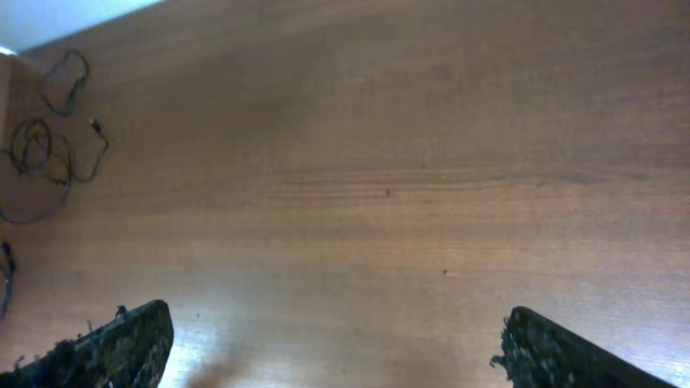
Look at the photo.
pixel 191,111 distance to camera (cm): 62.2
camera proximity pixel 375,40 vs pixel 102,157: pixel 375,40
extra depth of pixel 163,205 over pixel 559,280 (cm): 23.8
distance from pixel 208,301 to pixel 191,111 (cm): 33.0
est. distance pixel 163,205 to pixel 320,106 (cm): 33.8
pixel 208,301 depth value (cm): 55.7
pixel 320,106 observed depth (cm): 52.3
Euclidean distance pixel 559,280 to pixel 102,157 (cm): 80.5
